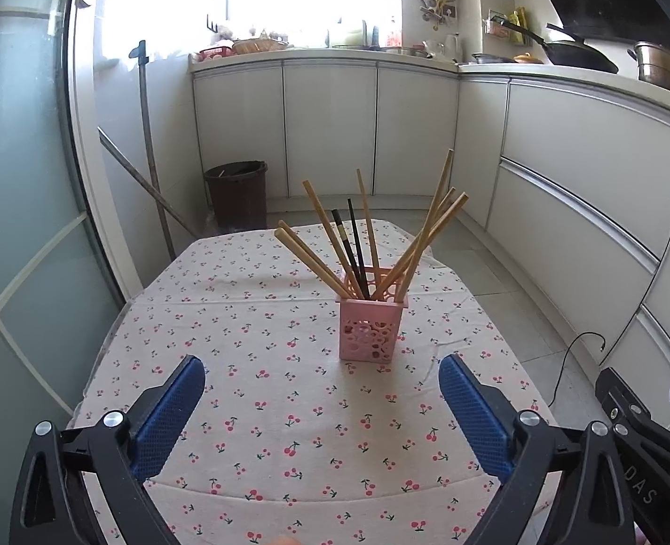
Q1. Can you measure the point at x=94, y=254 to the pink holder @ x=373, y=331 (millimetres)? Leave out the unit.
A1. 483

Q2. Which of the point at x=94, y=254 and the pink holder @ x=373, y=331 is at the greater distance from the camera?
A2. point at x=94, y=254

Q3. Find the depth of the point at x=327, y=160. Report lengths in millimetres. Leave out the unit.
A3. 1250

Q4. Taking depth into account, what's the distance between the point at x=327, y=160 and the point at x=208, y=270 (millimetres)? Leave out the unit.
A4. 912

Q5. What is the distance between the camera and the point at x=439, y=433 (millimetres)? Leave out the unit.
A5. 270

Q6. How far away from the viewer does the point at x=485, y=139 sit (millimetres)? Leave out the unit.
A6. 984

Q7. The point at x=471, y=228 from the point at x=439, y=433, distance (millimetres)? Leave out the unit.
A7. 1172

